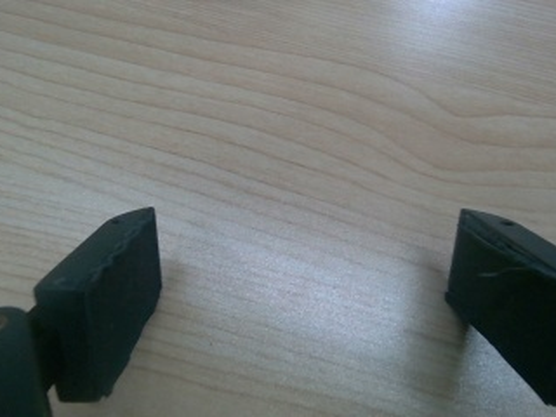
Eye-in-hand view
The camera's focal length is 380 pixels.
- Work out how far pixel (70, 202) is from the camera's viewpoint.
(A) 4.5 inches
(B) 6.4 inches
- (A) 4.5 inches
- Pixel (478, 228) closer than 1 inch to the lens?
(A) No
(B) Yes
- (A) No
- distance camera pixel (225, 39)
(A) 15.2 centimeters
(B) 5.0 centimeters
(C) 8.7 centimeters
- (A) 15.2 centimeters
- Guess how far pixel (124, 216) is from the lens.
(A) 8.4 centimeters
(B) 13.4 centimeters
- (A) 8.4 centimeters
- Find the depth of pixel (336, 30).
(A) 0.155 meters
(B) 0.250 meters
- (A) 0.155 meters
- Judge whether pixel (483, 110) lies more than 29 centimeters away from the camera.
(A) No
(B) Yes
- (A) No
